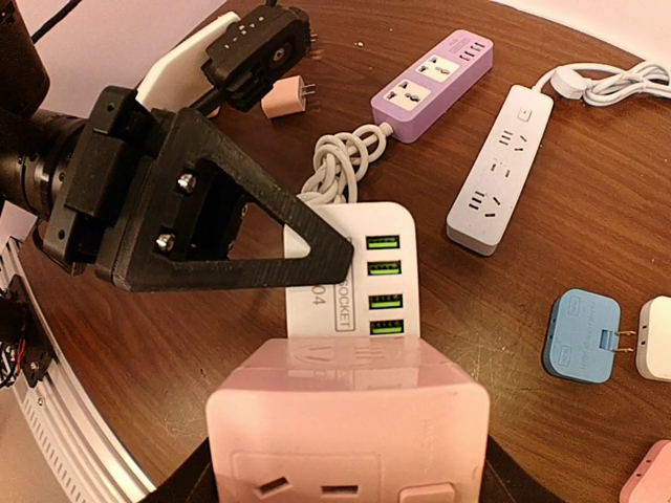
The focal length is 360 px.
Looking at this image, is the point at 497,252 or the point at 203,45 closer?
the point at 203,45

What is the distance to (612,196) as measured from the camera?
10.04 inches

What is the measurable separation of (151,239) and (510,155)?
266 mm

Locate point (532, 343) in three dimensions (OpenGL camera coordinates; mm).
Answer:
(142, -70, -233)

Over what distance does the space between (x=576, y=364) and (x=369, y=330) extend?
0.592 ft

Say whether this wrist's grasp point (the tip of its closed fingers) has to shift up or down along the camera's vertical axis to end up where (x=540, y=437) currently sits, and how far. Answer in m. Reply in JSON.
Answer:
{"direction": "down", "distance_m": 0.081}

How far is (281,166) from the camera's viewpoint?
348mm

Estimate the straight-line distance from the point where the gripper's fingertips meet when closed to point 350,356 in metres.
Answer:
0.025

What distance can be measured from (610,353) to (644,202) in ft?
0.504

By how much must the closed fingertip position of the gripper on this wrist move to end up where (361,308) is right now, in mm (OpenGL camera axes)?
(6, 33, -35)

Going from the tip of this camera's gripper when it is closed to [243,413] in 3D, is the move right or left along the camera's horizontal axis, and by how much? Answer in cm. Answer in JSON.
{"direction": "left", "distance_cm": 2.1}

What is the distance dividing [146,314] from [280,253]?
0.517 feet

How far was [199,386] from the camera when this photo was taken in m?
0.279

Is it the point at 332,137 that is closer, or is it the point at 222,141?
the point at 222,141

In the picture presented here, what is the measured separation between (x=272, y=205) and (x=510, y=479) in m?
0.105

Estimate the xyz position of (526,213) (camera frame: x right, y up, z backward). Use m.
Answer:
(0.157, 0.030, -0.271)

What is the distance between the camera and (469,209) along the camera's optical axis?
10.05 inches

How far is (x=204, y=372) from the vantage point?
28.2 cm

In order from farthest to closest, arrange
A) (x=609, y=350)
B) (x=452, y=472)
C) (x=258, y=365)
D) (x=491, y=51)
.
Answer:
(x=491, y=51), (x=609, y=350), (x=258, y=365), (x=452, y=472)

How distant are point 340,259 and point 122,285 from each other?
0.249ft

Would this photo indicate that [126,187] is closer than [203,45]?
Yes

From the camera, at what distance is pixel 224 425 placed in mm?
63

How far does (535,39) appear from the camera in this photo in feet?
1.136

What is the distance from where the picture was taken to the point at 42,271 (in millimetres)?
394

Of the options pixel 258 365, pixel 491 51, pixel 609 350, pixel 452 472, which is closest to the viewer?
pixel 452 472

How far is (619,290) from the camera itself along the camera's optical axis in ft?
0.742

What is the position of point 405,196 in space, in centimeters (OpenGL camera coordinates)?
(5.6, 4.6, -30.3)
